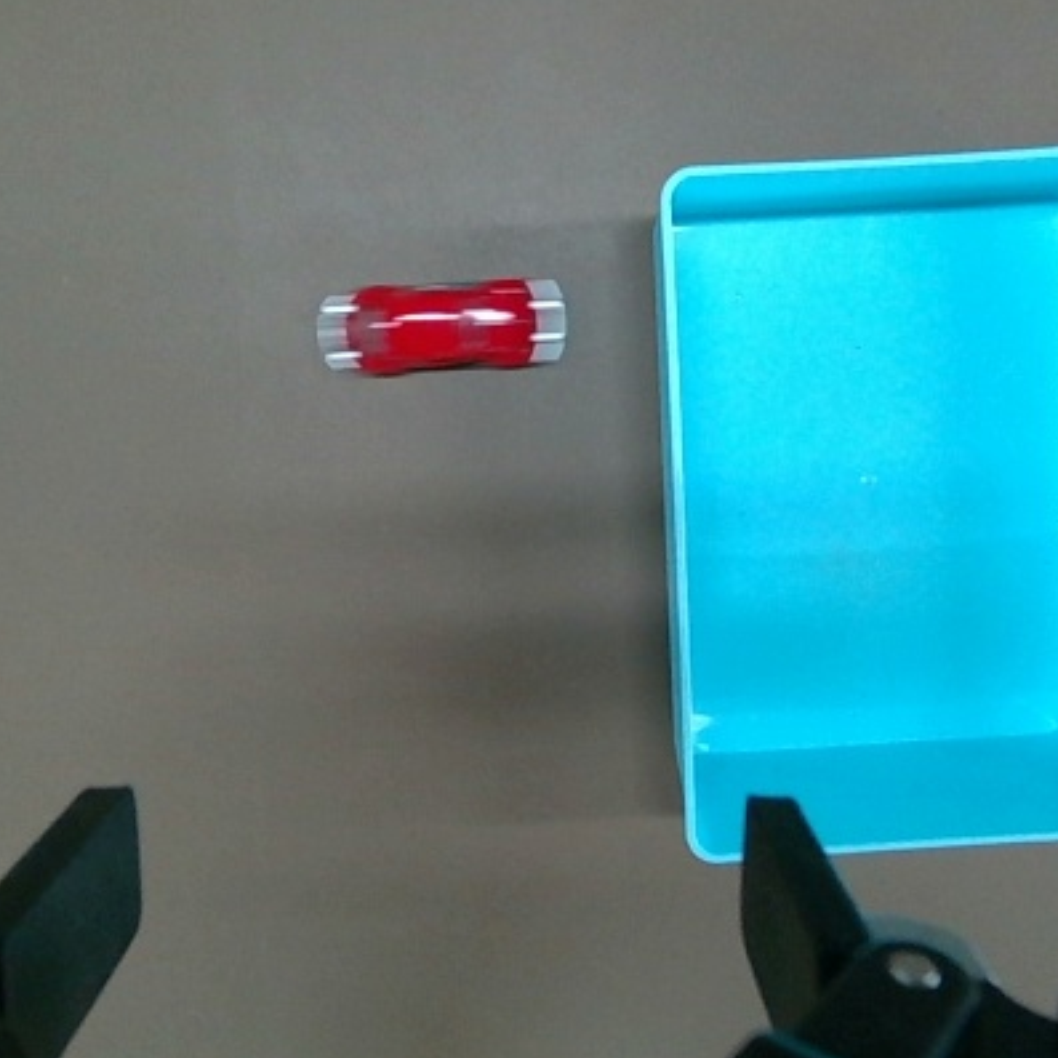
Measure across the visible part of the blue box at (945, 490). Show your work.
True size: about 32.2 cm
Edge pixels: (929, 159), (963, 843)
Apparent size = sqrt((963 - 929)^2 + (843 - 159)^2) = 685 px
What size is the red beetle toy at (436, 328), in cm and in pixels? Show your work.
True size: about 12.9 cm
Edge pixels: (317, 335), (562, 321)
Apparent size = sqrt((562 - 317)^2 + (335 - 321)^2) = 245 px
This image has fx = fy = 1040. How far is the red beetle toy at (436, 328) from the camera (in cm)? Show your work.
Distance from the camera = focal length * true size / apparent size = 1040 * 12.9 / 245 = 54.8 cm
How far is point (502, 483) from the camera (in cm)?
56.7
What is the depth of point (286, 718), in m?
0.58
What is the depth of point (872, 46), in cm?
54.0
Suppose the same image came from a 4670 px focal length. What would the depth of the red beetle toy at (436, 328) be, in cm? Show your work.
Distance from the camera = focal length * true size / apparent size = 4670 * 12.9 / 245 = 245.9 cm
